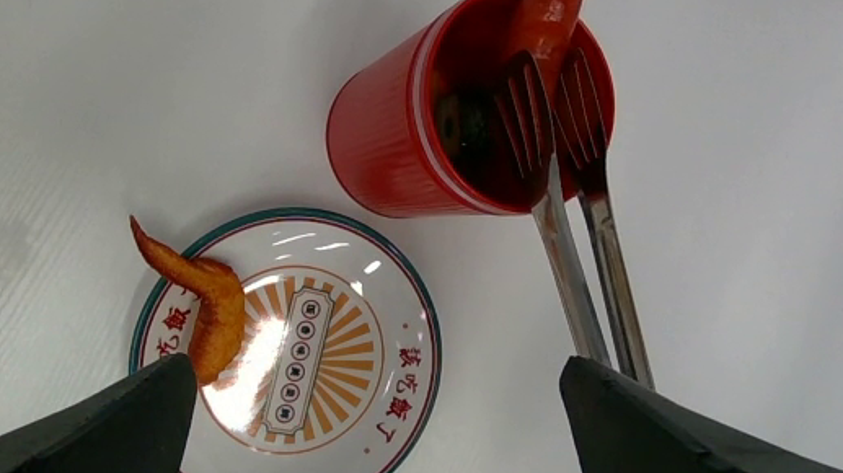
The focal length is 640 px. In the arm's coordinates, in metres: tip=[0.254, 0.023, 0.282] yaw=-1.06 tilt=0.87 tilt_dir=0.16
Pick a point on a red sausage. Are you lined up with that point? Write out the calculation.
Red sausage: pixel (548, 12)
Spot straight below the gripper: (229, 295)
Error right in the picture ≈ 0.117 m
Error up in the picture ≈ 0.133 m
Picture right, in the arm's axes = (cos(yaw), sin(yaw)) = (cos(-1.06), sin(-1.06)) = (0.489, -0.872)
Picture up, in the arm's axes = (-sin(yaw), cos(yaw)) = (0.872, 0.489)
Move = error right × picture right + error up × picture up = 0.117 × (0.489, -0.872) + 0.133 × (0.872, 0.489) = (0.173, -0.037) m
Goal = tip + move = (0.254, 0.023) + (0.173, -0.037) = (0.427, -0.014) m
Length of the move = √(0.173² + (-0.037)²) = 0.177 m
Lined up (within 0.02 m)? 0.177 ≥ 0.02, so no
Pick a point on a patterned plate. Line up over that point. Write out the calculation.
Patterned plate: pixel (317, 411)
Spot straight below the gripper: (229, 295)
Error right in the picture ≈ 0.061 m
Error up in the picture ≈ -0.081 m
Picture right, in the arm's axes = (cos(yaw), sin(yaw)) = (cos(-1.06), sin(-1.06)) = (0.489, -0.872)
Picture up, in the arm's axes = (-sin(yaw), cos(yaw)) = (0.872, 0.489)
Move = error right × picture right + error up × picture up = 0.061 × (0.489, -0.872) + (-0.081) × (0.872, 0.489) = (-0.041, -0.093) m
Goal = tip + move = (0.254, 0.023) + (-0.041, -0.093) = (0.213, -0.070) m
Length of the move = √((-0.041)² + (-0.093)²) = 0.102 m
Lined up to begin with (within 0.02 m)? 0.102 ≥ 0.02, so no
